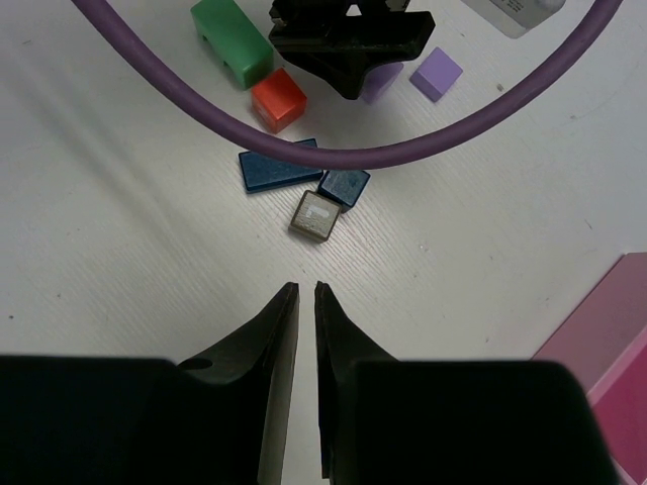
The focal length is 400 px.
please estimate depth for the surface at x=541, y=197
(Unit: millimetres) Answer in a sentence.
In this image, the depth of the surface at x=541, y=197 is roughly 342 millimetres.
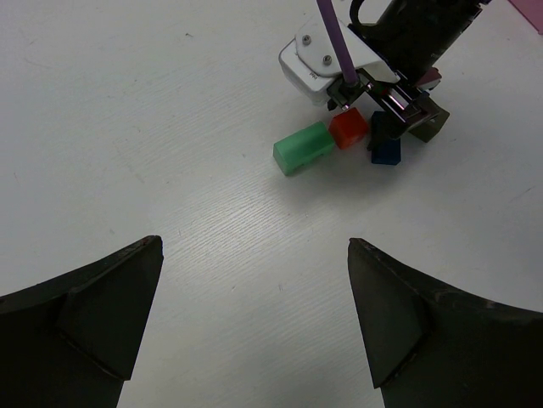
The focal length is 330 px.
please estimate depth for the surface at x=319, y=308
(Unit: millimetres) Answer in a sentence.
In this image, the depth of the surface at x=319, y=308 is roughly 342 millimetres.
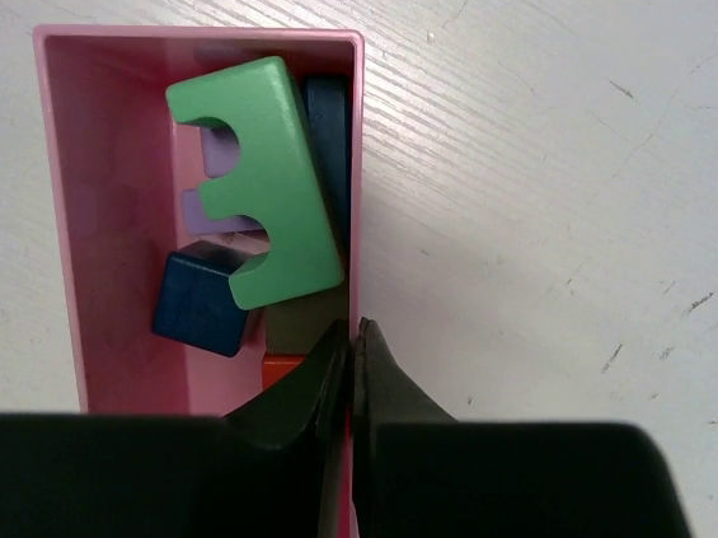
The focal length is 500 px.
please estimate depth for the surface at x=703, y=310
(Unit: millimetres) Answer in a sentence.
In this image, the depth of the surface at x=703, y=310 is roughly 210 millimetres.
